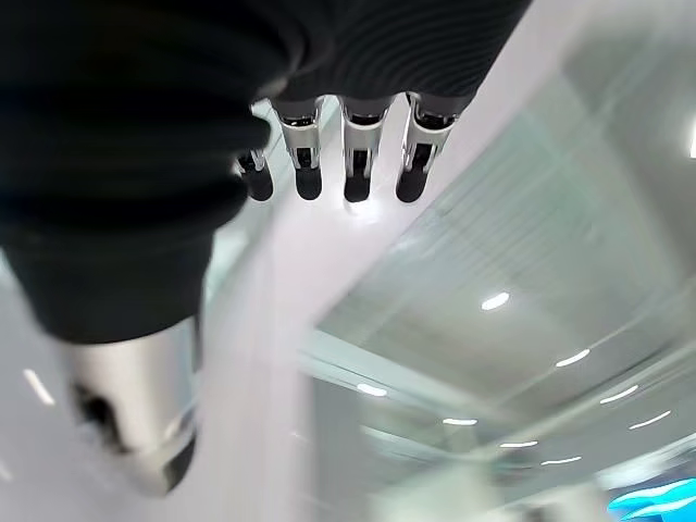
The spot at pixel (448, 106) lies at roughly 0.11 metres from the camera.
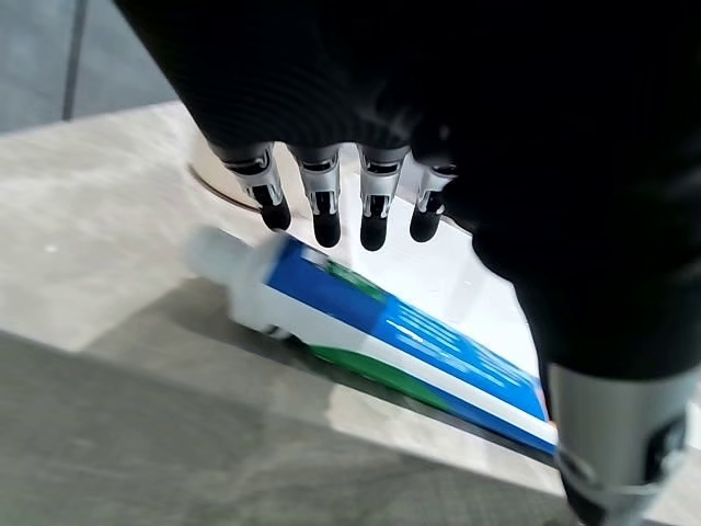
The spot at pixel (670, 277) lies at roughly 0.05 metres from the camera.
